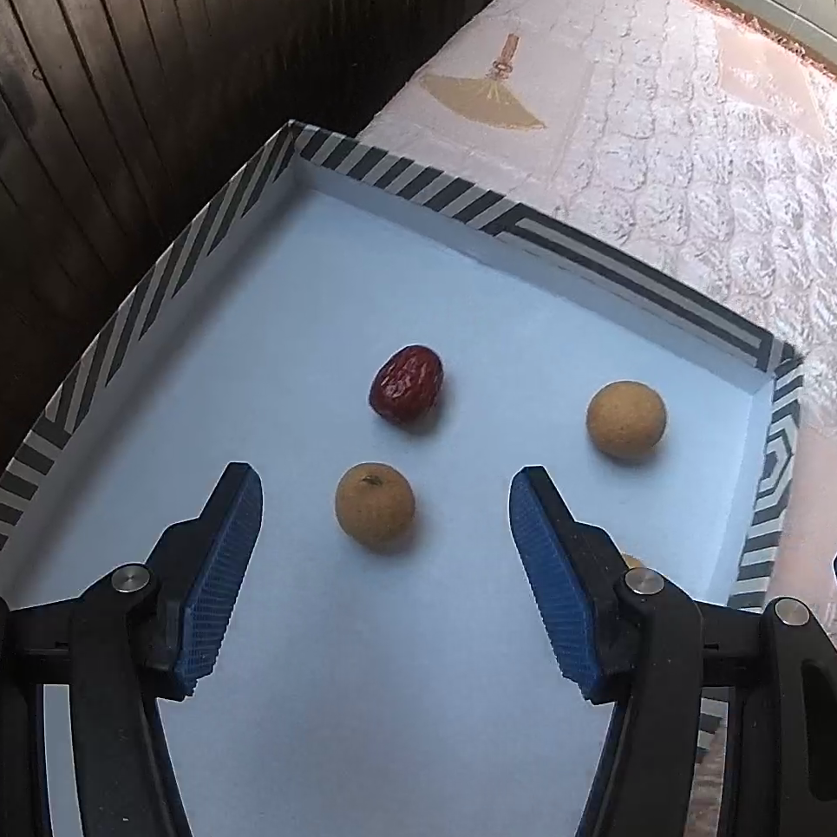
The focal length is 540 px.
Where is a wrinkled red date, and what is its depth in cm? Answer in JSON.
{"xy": [407, 384], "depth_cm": 17.0}
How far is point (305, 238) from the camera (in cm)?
21.7
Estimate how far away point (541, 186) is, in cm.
23.5
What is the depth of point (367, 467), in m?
0.16
